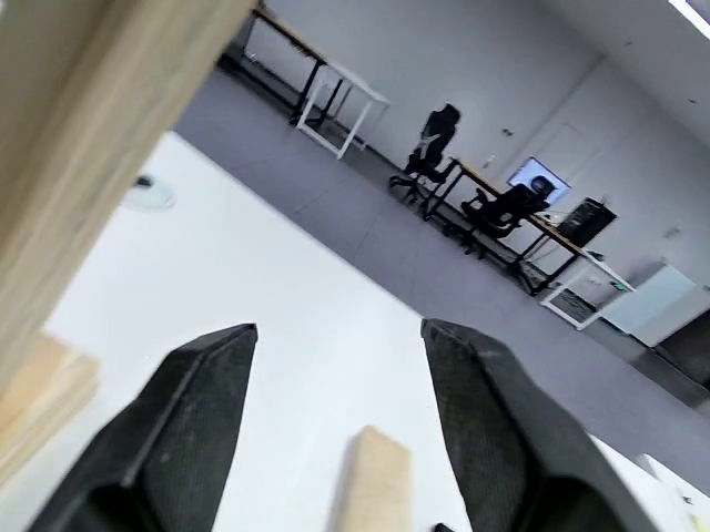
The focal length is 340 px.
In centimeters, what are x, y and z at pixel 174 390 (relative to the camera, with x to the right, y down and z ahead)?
(-3.2, 1.8, 6.1)

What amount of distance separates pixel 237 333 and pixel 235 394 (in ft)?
0.05

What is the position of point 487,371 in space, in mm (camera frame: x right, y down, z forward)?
(26, 16, 66)

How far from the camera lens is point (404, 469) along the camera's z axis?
0.23 meters

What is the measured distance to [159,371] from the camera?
67 millimetres

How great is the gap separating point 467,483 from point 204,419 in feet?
0.19

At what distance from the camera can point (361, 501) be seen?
197 millimetres

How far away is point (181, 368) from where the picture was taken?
0.07 m

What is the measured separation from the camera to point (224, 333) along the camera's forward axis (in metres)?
0.09

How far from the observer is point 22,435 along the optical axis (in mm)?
133

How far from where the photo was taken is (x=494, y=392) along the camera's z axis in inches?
2.45

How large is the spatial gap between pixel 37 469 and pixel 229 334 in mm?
137

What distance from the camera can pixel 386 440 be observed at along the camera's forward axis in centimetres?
23.6

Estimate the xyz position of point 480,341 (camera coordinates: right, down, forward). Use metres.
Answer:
(0.029, 0.011, 0.076)

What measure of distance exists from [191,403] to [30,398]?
0.439 feet

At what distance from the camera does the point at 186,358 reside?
0.229 ft
